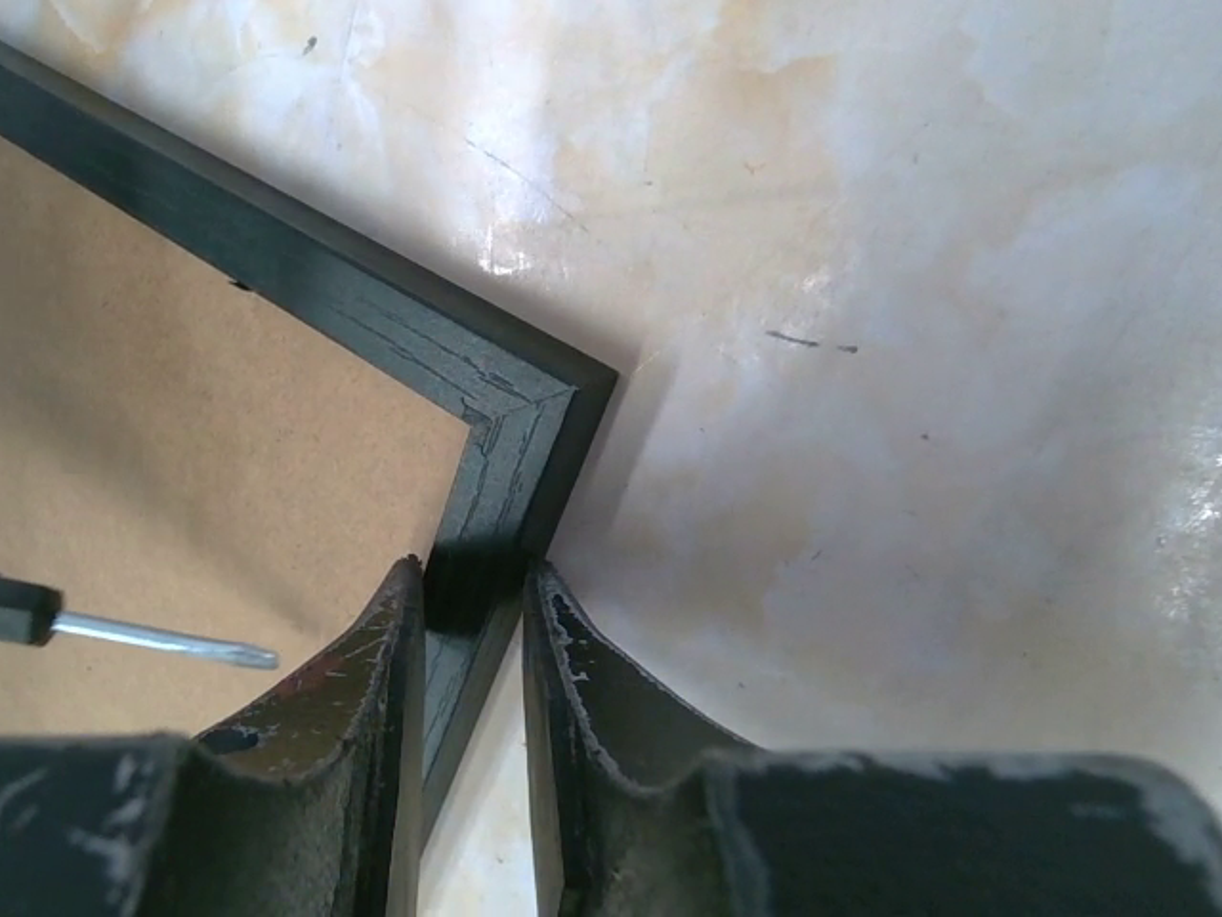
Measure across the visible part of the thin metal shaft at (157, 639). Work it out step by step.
True size: about 4.6 cm
Edges: (56, 621), (278, 661)
Size in the image = sqrt((278 - 56)^2 + (661 - 621)^2) = 226 px
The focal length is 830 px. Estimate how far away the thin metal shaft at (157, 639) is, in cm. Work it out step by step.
Depth = focal length * true size / size in the image = 830 * 4.6 / 226 = 16.9 cm
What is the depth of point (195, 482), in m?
0.19
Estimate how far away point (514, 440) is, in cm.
13.5
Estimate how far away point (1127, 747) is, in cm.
10.7
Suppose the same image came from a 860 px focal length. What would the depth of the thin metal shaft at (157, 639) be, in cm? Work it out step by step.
Depth = focal length * true size / size in the image = 860 * 4.6 / 226 = 17.5 cm
